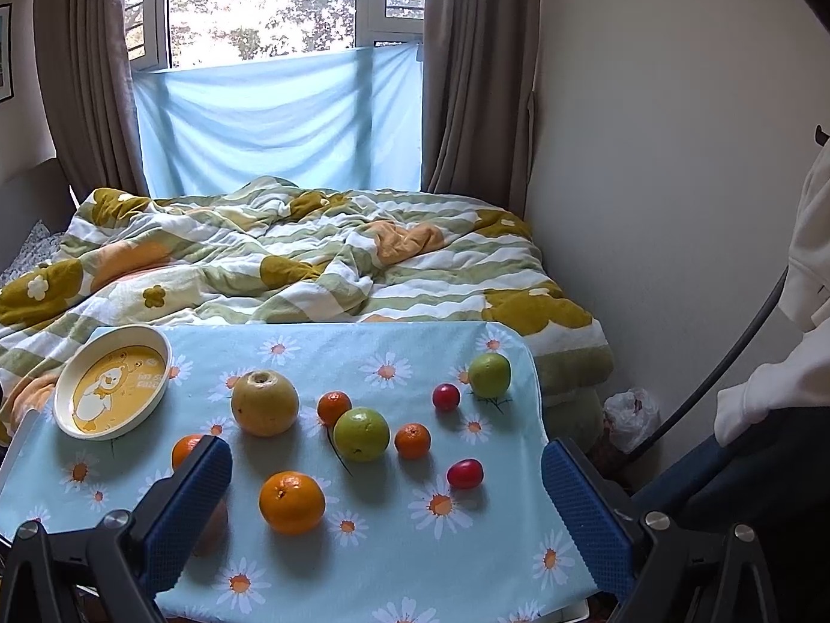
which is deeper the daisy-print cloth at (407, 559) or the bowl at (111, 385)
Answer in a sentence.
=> Of the daisy-print cloth at (407, 559) and the bowl at (111, 385), the one farther from the camera is the bowl.
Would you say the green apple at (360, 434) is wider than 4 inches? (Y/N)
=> N
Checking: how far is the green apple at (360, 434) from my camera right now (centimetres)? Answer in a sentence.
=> The camera is separated from the green apple at (360, 434) by 33.4 centimetres.
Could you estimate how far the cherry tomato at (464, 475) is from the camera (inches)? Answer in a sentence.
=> The cherry tomato at (464, 475) is at a depth of 12.9 inches.
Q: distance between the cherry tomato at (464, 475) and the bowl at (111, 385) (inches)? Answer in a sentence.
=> The distance from the cherry tomato at (464, 475) to the bowl at (111, 385) is 18.2 inches.
